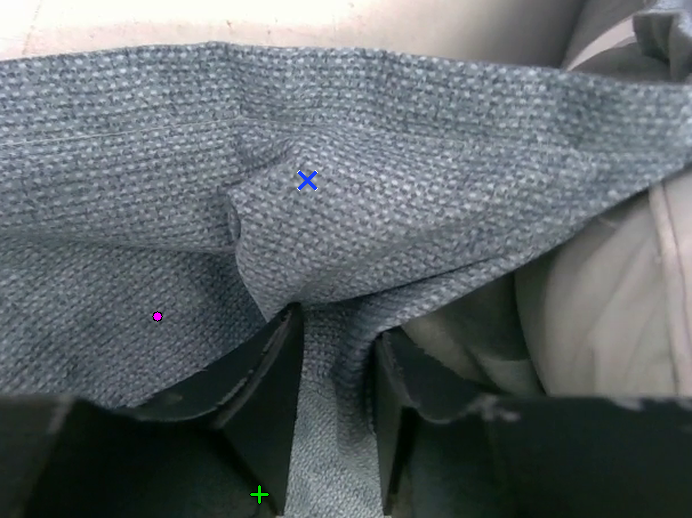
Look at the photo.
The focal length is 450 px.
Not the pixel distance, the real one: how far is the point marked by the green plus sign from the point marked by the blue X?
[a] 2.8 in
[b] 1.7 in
[a]
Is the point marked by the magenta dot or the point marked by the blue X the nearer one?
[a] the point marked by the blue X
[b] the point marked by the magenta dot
[a]
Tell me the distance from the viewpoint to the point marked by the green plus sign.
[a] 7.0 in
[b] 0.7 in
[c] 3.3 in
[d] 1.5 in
[c]
